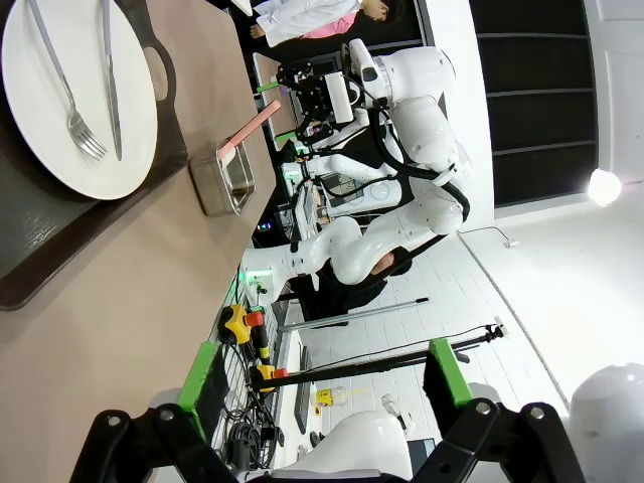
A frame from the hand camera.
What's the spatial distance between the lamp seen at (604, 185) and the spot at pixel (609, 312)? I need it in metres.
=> My estimate is 1.30 m.
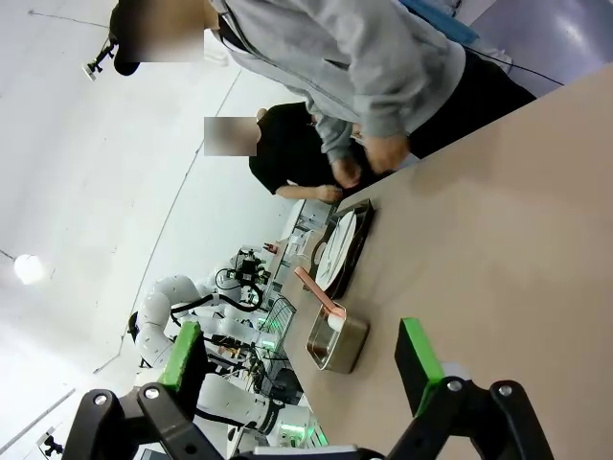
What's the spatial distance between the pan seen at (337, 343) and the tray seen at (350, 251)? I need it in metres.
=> My estimate is 0.32 m.
